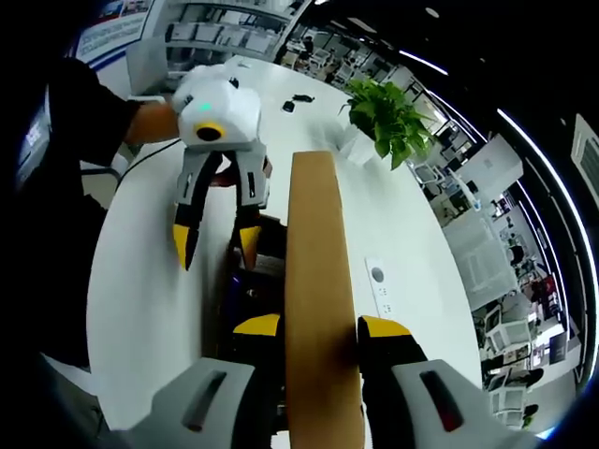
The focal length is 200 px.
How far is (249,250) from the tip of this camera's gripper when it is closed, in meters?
0.11

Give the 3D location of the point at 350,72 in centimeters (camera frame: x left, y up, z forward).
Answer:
(-100.5, 432.6, 413.4)

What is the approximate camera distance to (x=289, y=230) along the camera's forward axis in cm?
13.9

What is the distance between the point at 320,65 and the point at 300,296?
18.411 feet

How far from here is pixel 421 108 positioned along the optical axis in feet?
15.82

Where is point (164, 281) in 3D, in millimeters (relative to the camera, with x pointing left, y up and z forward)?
(230, -81, 231)

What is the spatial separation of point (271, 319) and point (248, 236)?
0.383ft

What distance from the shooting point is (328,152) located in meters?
0.19

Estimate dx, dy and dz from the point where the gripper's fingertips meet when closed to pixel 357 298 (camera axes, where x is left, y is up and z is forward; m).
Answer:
(-0.078, -0.092, 0.261)

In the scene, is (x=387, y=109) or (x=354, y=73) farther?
(x=354, y=73)

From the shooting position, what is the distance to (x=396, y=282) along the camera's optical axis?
0.47m

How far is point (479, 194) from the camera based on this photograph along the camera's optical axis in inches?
136.76

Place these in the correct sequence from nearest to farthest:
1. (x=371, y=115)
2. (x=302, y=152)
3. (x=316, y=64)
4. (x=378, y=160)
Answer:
1. (x=302, y=152)
2. (x=371, y=115)
3. (x=378, y=160)
4. (x=316, y=64)

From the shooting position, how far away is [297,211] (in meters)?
0.15

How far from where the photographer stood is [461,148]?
4002mm

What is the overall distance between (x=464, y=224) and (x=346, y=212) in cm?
282.1

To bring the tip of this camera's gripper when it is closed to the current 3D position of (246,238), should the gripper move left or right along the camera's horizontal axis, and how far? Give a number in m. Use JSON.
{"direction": "left", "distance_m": 0.082}

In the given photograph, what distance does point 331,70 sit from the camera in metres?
4.00

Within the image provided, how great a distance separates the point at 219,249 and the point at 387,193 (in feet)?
2.02

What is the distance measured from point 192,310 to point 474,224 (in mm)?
3223

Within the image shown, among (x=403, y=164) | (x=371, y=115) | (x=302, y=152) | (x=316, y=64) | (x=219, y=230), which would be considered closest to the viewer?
(x=302, y=152)

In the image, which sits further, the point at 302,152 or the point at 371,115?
the point at 371,115

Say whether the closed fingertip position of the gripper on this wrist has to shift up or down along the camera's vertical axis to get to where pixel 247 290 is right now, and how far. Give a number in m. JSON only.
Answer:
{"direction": "down", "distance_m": 0.025}

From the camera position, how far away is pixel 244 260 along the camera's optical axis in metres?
0.20

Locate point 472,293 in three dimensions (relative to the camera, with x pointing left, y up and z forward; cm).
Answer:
(-204.9, -84.1, 184.6)

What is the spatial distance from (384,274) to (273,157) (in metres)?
0.42

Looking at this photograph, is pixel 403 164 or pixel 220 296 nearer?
pixel 220 296
